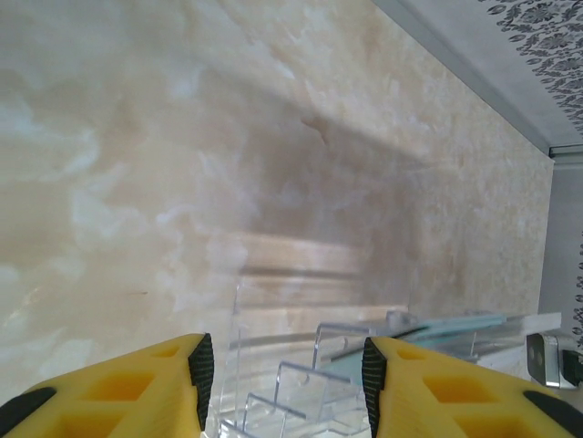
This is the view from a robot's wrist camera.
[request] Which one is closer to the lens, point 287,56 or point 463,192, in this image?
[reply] Point 287,56.
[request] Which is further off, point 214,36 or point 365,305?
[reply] Point 365,305.
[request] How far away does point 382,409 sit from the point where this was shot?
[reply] 7.9 centimetres.
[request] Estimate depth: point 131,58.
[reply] 16.6 centimetres.
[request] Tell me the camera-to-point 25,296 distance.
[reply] 14.5 centimetres.
